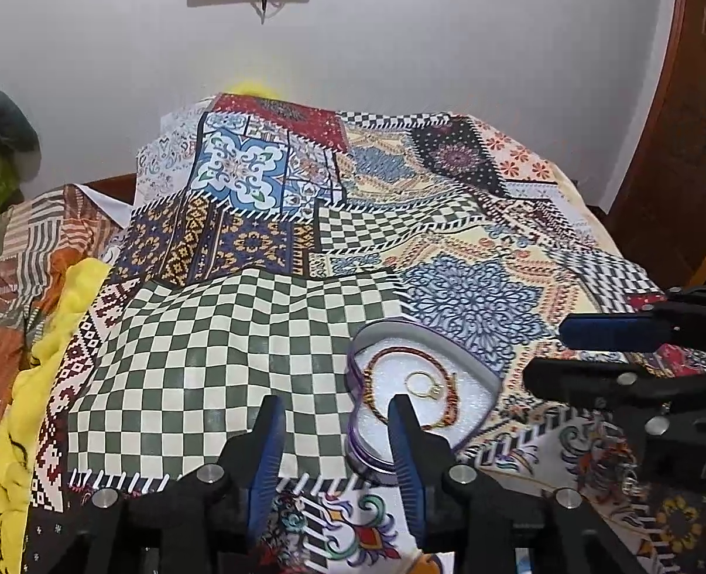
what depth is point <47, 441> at ~7.0 in.
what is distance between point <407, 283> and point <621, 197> ~85.1 in.
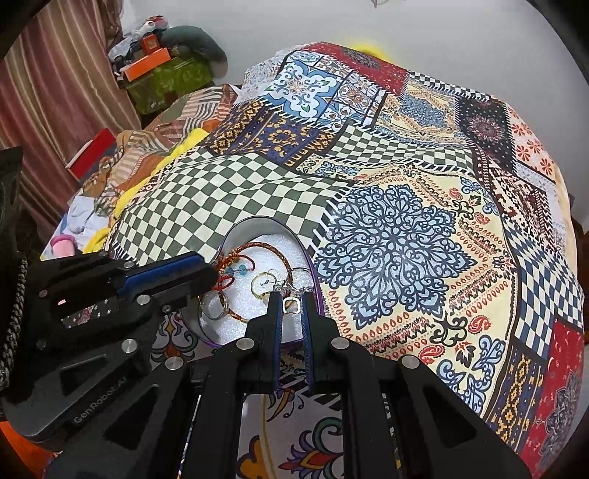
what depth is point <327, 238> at ~7.2 in.
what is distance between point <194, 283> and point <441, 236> ~7.2 in.
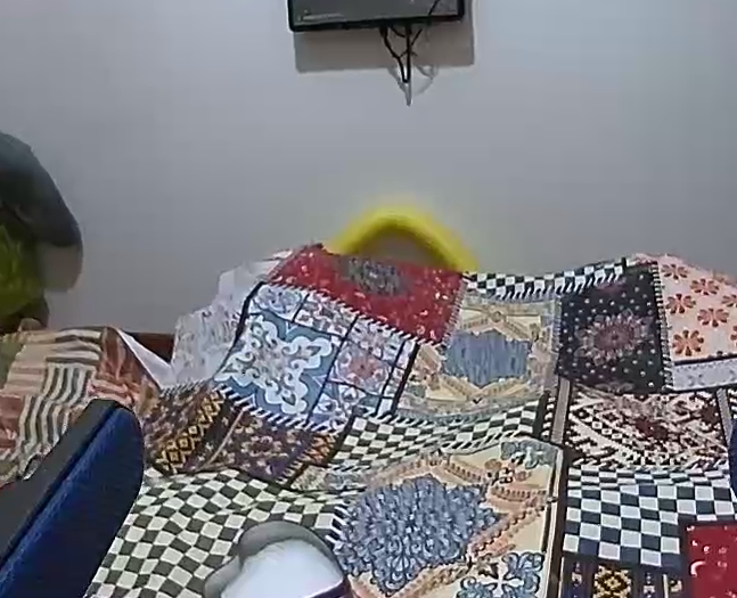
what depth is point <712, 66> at ~54.3 in.
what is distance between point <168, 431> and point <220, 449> ~3.3 in.
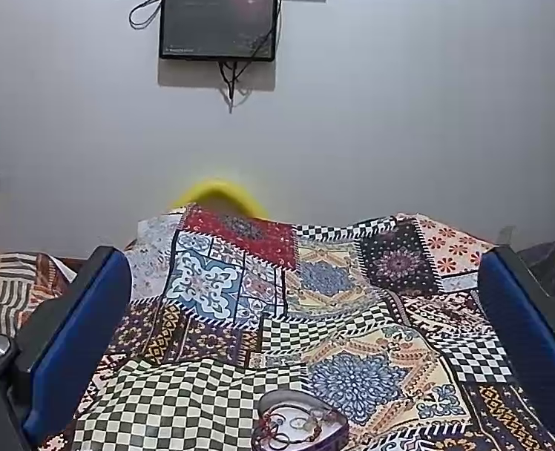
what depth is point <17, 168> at ~61.0 in.
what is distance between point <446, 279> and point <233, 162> ~37.7 in.
